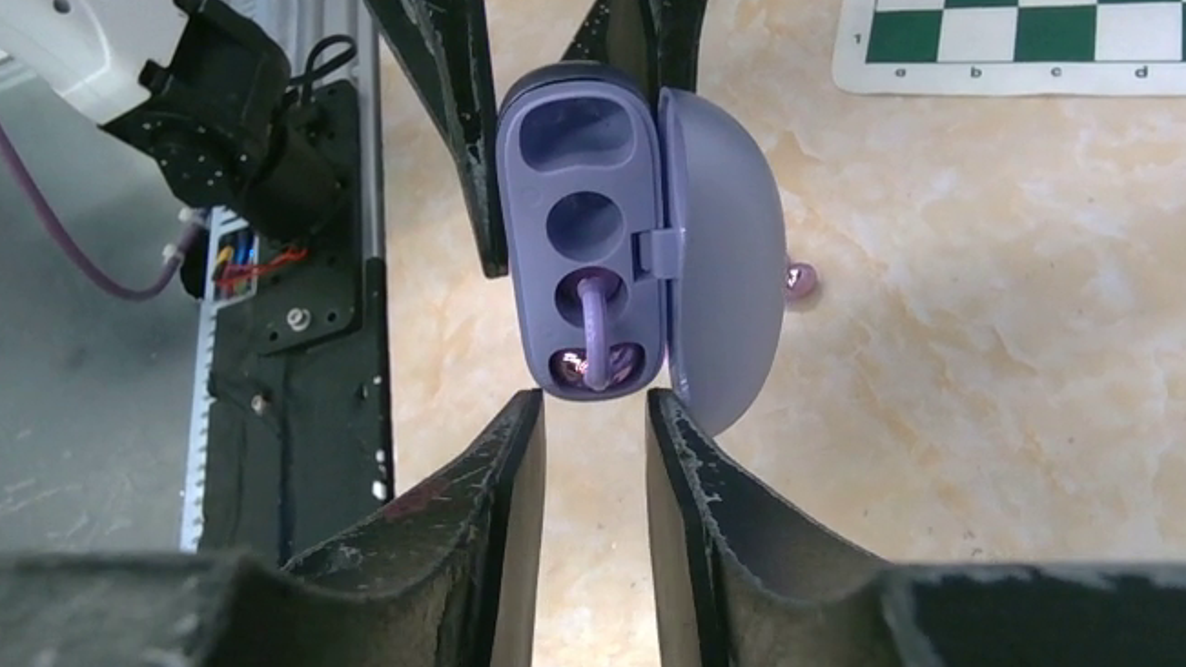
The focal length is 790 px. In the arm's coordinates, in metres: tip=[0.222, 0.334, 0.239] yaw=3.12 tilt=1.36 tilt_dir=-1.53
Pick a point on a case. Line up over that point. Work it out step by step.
Case: pixel (574, 159)
Spot straight below the gripper: (597, 407)
Gap right in the picture ≈ 0.007 m (measured in the arm's xy plane; from this camera angle, the point appears left of the landing spot)
Gap up in the picture ≈ 0.030 m
Picture right, in the arm's axes = (cos(yaw), sin(yaw)) = (cos(3.12), sin(3.12)) = (-1.000, 0.022)
Picture up, in the arm's axes = (-sin(yaw), cos(yaw)) = (-0.022, -1.000)
Move = gap right × picture right + gap up × picture up = 0.007 × (-1.000, 0.022) + 0.030 × (-0.022, -1.000) = (-0.008, -0.030) m
Goal = tip + move = (0.222, 0.334) + (-0.008, -0.030) = (0.214, 0.304) m
Distance to move = √((-0.008)² + (-0.030)²) = 0.031 m
Lined up to begin with (within 0.02 m)? 0.031 ≥ 0.02, so no
